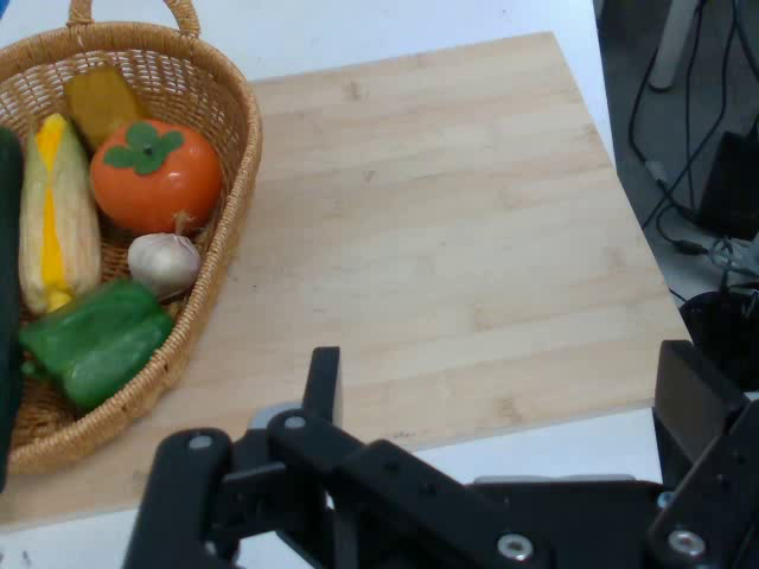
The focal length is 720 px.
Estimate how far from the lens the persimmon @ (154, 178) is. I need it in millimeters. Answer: 497 millimeters
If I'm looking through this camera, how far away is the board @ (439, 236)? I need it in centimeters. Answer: 54.7 centimeters
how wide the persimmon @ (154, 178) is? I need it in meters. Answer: 0.089 meters
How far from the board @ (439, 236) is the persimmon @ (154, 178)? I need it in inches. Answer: 8.3 inches
